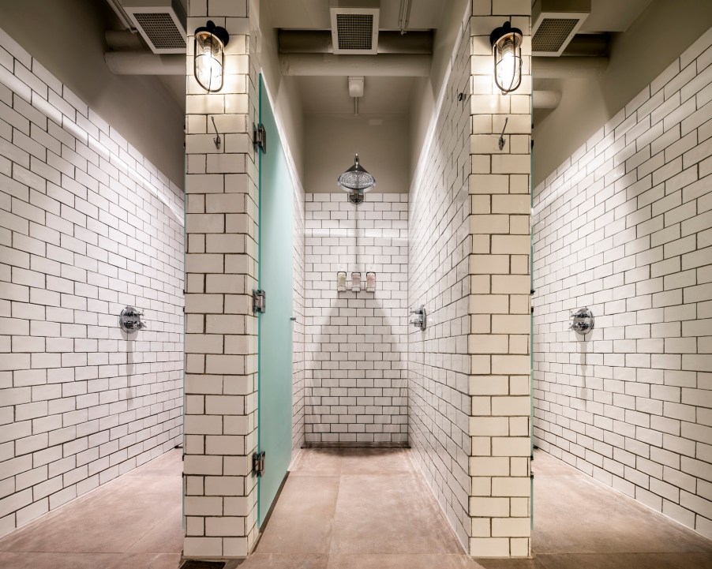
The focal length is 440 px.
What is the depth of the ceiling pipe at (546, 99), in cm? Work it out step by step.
Endpoints: (532, 99), (560, 99)
Actual size ≈ 25.1 cm
Size in the image = 560 − 532 = 28 px
Depth = focal length × actual size / size in the image = 440 × 25.1 / 28 = 394.4 cm
